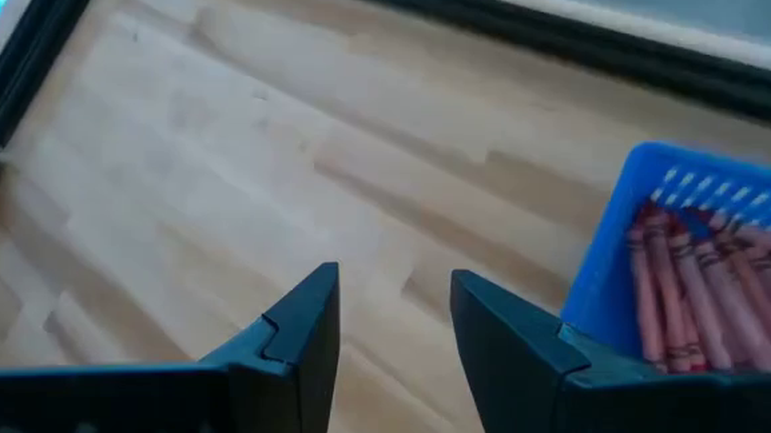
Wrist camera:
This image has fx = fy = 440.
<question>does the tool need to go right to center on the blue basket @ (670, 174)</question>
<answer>yes</answer>
